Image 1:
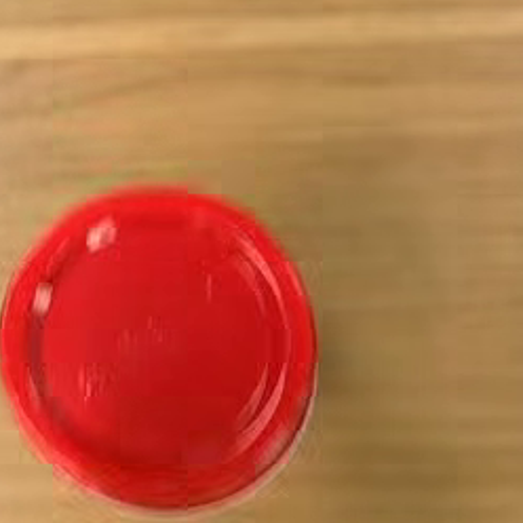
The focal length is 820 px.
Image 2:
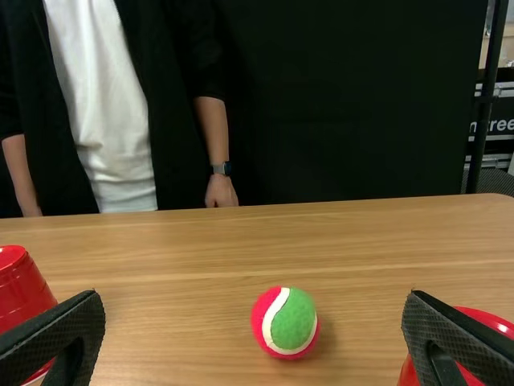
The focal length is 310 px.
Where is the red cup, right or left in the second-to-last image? Left.
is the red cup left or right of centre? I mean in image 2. Left.
